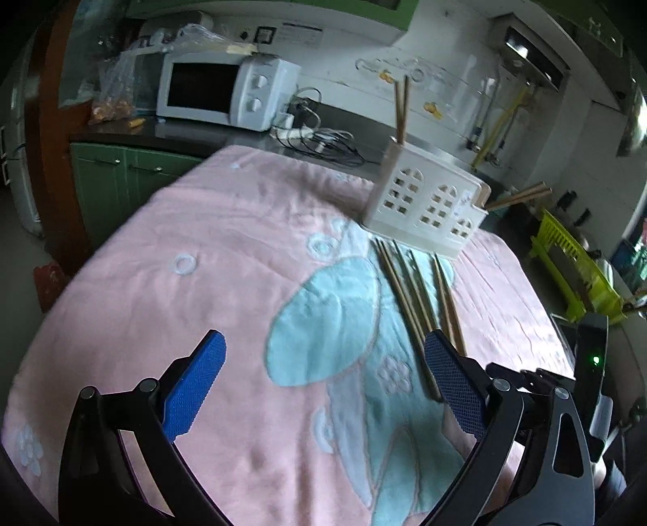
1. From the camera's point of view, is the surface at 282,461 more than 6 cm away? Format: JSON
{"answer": true}
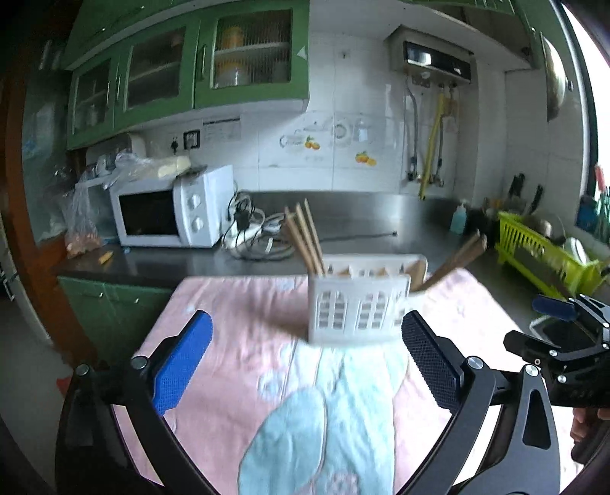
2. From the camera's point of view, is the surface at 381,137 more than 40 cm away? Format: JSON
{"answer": true}
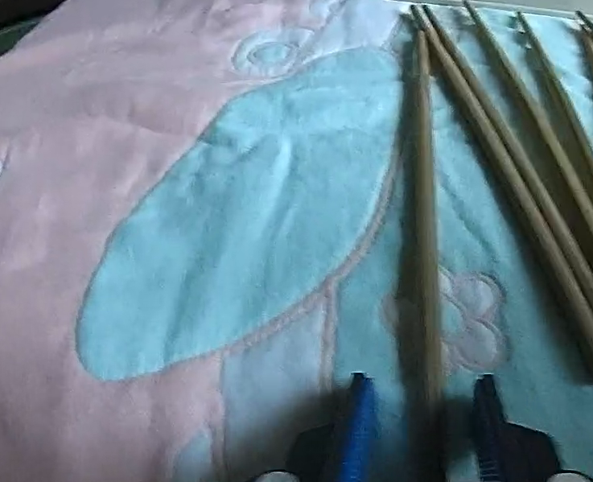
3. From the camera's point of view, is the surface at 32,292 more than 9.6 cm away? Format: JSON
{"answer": true}
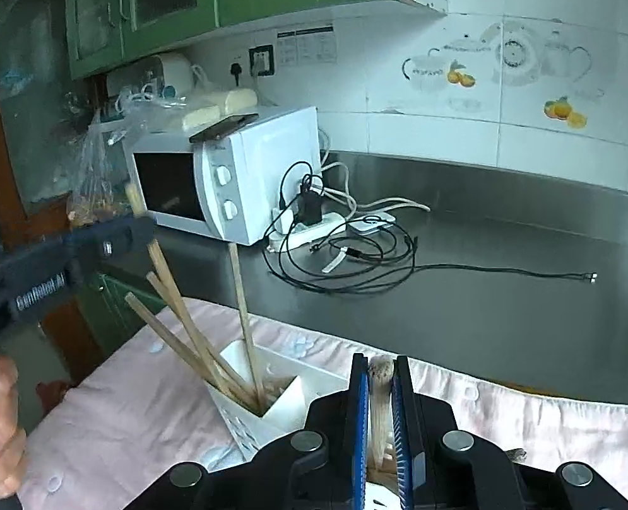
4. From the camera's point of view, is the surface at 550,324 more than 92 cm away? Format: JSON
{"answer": false}
